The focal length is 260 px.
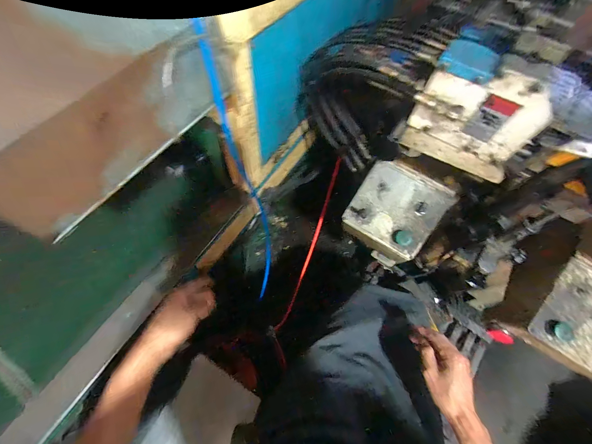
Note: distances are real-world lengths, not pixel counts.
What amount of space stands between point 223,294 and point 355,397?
468mm

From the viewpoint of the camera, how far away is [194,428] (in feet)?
1.857

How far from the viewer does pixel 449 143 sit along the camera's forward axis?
0.545 metres

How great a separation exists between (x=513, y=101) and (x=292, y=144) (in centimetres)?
63.4

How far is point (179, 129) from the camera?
18.06 inches

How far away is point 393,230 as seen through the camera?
2.446 ft

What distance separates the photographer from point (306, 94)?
80.4 cm

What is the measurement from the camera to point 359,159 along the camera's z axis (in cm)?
83.9

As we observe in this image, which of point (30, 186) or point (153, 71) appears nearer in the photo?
point (30, 186)

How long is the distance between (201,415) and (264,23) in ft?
2.774

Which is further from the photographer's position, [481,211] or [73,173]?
[481,211]

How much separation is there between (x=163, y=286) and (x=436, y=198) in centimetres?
77.8

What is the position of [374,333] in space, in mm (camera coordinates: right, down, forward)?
(178, 254, 585)

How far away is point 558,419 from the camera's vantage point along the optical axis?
3.436ft

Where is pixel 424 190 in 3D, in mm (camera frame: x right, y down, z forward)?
(361, -89, 723)

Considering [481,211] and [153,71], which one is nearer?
[153,71]

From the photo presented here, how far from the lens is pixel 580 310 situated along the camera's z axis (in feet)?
2.058

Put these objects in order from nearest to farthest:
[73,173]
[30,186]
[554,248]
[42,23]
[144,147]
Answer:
[42,23]
[30,186]
[73,173]
[144,147]
[554,248]

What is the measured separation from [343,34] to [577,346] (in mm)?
964

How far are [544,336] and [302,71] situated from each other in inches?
37.60

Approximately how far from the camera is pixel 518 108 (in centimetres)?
42.7

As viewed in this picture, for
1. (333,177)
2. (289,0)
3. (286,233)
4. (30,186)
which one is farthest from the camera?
(286,233)

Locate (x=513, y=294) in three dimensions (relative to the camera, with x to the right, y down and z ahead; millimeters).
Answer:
(601, 199, 712)
